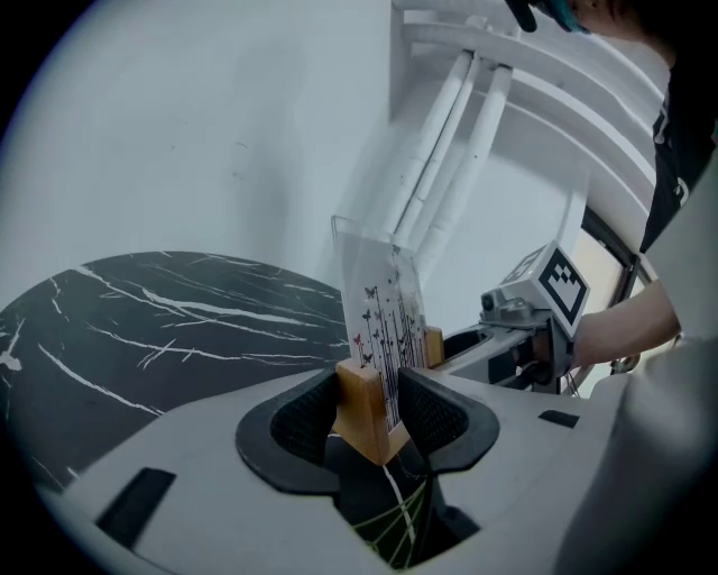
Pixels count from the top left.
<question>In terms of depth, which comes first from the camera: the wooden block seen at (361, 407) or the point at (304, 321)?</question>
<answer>wooden block seen at (361, 407)</answer>
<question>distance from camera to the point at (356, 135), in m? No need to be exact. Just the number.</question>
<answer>0.58</answer>
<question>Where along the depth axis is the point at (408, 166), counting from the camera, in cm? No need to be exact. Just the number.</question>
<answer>54</answer>
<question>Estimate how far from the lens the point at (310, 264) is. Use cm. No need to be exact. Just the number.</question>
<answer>79</answer>
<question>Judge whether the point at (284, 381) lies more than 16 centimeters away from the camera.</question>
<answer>No.</answer>
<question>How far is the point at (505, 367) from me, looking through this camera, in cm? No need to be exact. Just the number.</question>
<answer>9</answer>
